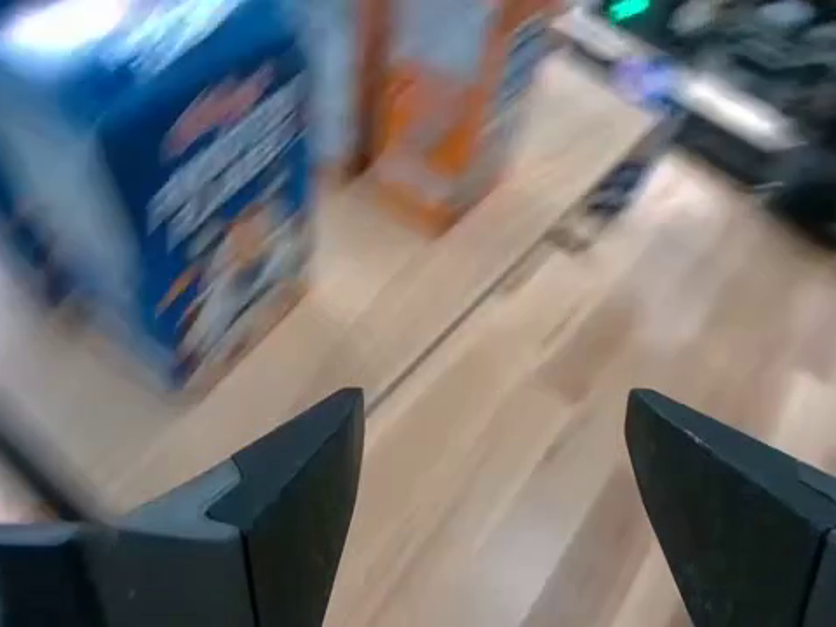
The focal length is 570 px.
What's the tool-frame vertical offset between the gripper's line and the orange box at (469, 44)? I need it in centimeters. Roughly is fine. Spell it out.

eight centimetres up

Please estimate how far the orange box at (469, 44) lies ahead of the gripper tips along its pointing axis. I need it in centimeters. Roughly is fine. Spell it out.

thirteen centimetres

